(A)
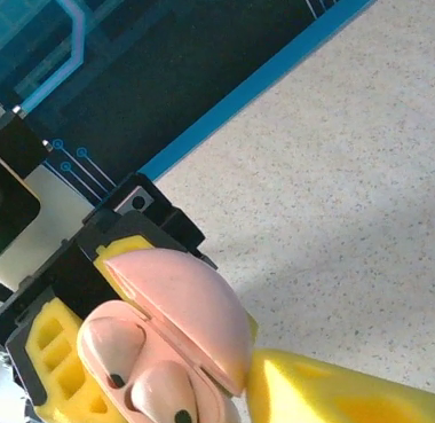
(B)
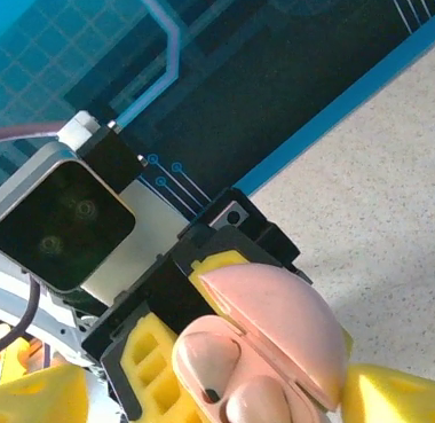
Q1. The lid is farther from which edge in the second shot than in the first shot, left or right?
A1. left

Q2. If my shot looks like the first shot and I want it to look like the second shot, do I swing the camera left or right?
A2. left

